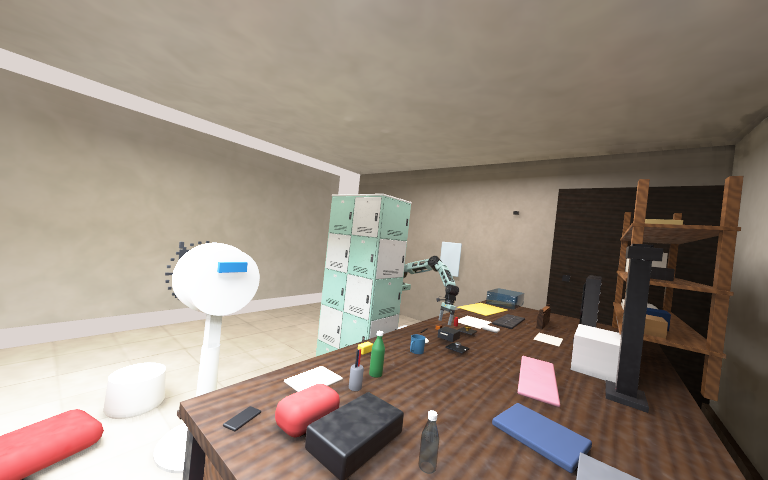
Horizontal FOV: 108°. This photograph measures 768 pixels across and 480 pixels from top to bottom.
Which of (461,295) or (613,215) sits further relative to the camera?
(461,295)

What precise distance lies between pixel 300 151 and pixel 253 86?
6.948 ft

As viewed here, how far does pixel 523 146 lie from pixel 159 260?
525.5cm

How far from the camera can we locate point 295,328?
156.85 inches

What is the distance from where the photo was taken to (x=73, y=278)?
3420mm

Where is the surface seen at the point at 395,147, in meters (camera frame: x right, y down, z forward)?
(0.168, -1.349, 4.086)

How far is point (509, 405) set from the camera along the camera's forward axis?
4.164ft

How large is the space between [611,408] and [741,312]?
2220 mm

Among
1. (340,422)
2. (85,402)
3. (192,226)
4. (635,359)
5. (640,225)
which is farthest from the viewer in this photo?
(192,226)

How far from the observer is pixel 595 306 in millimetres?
2064

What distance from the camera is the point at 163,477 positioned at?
4.983 ft

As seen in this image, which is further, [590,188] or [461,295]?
[461,295]

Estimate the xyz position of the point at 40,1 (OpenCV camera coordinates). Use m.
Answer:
(-2.282, -1.584, 1.861)

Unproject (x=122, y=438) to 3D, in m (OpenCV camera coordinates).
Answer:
(-1.633, 1.240, 1.750)

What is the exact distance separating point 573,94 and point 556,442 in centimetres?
248.5

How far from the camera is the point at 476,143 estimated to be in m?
3.60

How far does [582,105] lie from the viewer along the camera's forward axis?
8.005 feet

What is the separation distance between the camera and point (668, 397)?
1509 millimetres

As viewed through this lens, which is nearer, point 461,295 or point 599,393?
point 599,393

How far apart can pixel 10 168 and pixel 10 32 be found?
153.9cm

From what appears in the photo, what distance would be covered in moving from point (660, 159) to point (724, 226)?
90.36 inches

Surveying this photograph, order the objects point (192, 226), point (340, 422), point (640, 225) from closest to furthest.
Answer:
point (340, 422) → point (640, 225) → point (192, 226)

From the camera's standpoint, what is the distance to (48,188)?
126.30 inches
